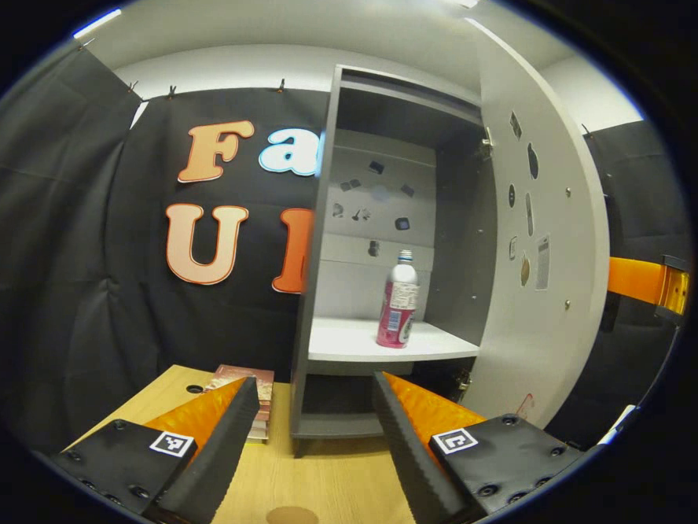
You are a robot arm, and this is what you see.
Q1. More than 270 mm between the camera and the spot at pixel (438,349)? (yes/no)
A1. yes

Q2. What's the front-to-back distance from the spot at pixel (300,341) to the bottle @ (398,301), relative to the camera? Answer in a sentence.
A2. The offset in depth of the bottle @ (398,301) relative to the spot at pixel (300,341) is 87 mm.

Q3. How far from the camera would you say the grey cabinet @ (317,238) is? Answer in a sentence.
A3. Judging by eye, the grey cabinet @ (317,238) is 366 mm from the camera.

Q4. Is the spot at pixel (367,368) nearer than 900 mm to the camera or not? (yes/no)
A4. yes

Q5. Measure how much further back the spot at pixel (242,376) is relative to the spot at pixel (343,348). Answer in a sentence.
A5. The spot at pixel (242,376) sits deeper in the scene than the spot at pixel (343,348), by 162 mm.

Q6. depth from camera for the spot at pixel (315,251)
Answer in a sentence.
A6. Measured from the camera, the spot at pixel (315,251) is 366 mm away.

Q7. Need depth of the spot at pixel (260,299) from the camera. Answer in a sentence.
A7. The spot at pixel (260,299) has a depth from the camera of 764 mm.

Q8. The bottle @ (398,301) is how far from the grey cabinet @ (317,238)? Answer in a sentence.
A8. The direct distance between the grey cabinet @ (317,238) and the bottle @ (398,301) works out to 204 mm.

